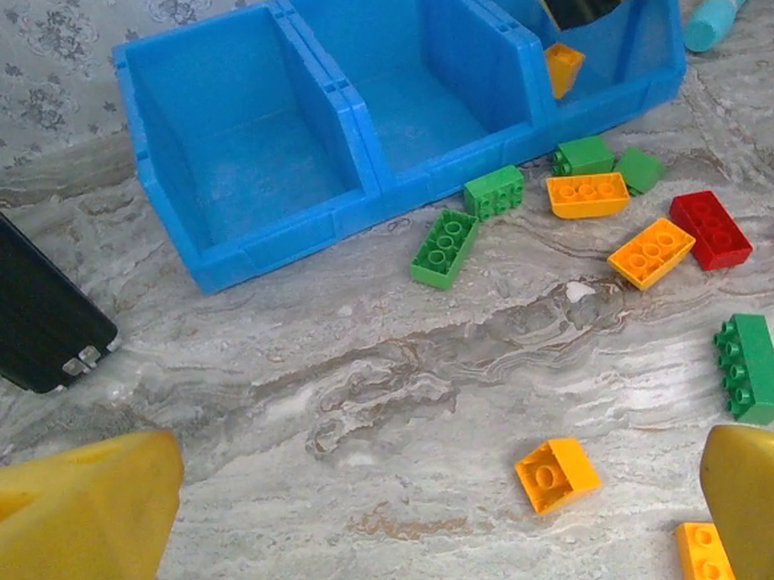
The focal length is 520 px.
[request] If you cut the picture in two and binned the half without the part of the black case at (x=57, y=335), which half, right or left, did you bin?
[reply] right
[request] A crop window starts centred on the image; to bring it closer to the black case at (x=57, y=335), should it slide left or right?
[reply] left
